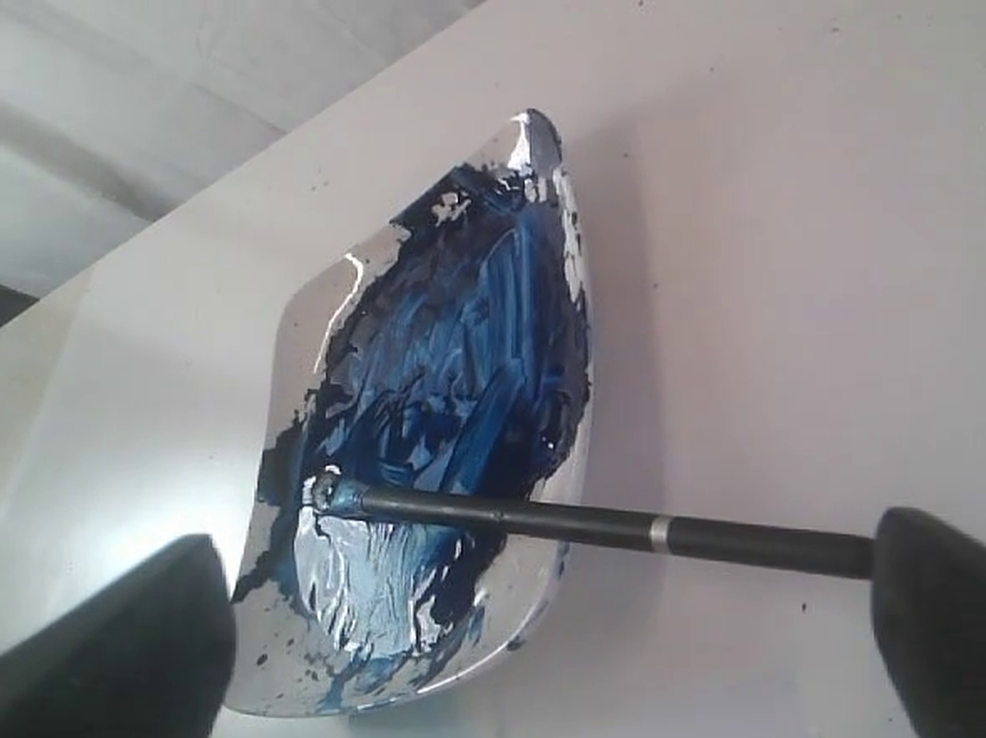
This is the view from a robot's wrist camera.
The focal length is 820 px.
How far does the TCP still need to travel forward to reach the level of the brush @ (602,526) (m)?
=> 0.087 m
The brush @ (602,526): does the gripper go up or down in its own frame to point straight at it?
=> down
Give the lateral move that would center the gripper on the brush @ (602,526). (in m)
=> 0.018 m to the right
